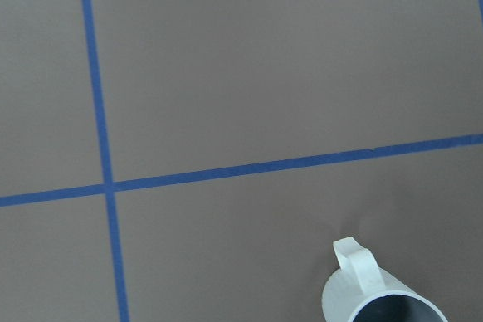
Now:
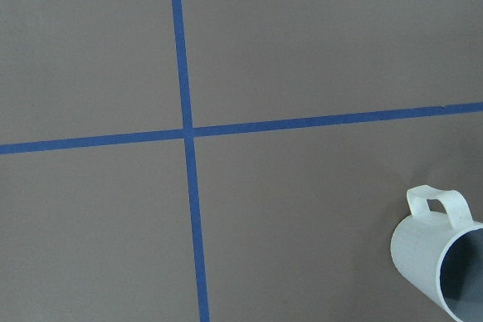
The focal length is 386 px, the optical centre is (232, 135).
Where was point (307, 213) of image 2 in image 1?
[233, 268]
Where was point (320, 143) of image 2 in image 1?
[244, 193]
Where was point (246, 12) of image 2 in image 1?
[164, 61]
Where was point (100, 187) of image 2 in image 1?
[21, 246]
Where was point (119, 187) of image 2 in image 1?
[39, 247]
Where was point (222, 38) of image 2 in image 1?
[140, 89]
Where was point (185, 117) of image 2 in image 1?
[105, 171]
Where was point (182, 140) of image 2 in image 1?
[102, 196]
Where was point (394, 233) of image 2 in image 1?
[324, 288]
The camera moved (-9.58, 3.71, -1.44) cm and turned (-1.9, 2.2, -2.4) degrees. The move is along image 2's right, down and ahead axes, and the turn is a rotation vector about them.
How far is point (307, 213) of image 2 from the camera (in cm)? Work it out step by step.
In image 1: (233, 268)
Lens distortion: small
Corrected for the turn = (233, 268) rotated by (1.9, -2.2, 2.4) degrees = (213, 254)
Shift in x = 213 - 307 = -94 px
Pixels from centre = 213 - 232 = -19 px
Depth = (focal length * move right - pixels from centre * move ahead) / shift = (386 * (-9.58) - (-19) * (-1.44)) / (-94) = (-3697.88 - 27.36) / (-94) = -3725.24 / (-94) = 39.6 cm
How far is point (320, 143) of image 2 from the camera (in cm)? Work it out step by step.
In image 1: (244, 193)
Lens distortion: small
Corrected for the turn = (244, 193) rotated by (1.9, -2.2, 2.4) degrees = (227, 180)
Shift in x = 227 - 320 = -93 px
Pixels from centre = 227 - 232 = -5 px
Depth = (focal length * move right - pixels from centre * move ahead) / shift = (386 * (-9.58) - (-5) * (-1.44)) / (-93) = (-3697.88 - 7.2) / (-93) = -3705.08 / (-93) = 39.8 cm
